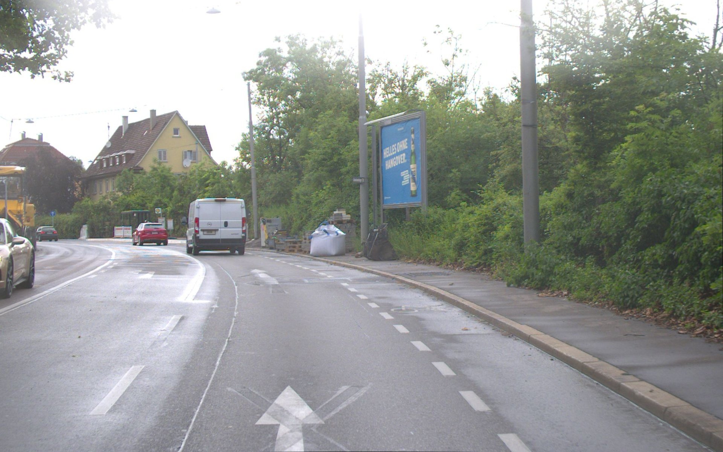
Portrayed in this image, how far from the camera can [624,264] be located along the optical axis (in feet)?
60.6

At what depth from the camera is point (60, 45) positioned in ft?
82.1

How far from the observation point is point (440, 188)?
38.6 metres

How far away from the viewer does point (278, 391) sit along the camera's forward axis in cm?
1081

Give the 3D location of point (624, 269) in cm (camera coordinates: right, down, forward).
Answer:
(372, 67, 1806)

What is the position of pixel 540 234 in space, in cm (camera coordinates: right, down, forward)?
(313, 23, 2227)

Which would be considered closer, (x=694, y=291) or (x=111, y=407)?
(x=111, y=407)

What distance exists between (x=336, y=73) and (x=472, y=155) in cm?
3342

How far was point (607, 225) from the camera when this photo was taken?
1907 centimetres

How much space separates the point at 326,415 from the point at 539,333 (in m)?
5.48

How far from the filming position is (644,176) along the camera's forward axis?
59.0 ft

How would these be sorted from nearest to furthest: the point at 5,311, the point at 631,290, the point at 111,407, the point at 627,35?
1. the point at 111,407
2. the point at 631,290
3. the point at 5,311
4. the point at 627,35

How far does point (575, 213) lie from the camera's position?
74.7ft

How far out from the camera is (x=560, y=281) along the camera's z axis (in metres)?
20.5

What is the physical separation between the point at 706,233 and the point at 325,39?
58.7 m

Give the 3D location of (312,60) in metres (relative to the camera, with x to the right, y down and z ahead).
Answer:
(-2.61, -8.95, 72.45)

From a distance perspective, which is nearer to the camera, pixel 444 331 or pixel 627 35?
pixel 444 331

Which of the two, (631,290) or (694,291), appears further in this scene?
(631,290)

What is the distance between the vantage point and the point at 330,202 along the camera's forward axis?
2194 inches

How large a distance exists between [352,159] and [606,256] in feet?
106

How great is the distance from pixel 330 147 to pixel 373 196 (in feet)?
59.9

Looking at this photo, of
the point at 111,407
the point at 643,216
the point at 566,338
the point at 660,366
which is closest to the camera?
the point at 111,407

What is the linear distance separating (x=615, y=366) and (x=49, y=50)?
17.2 meters
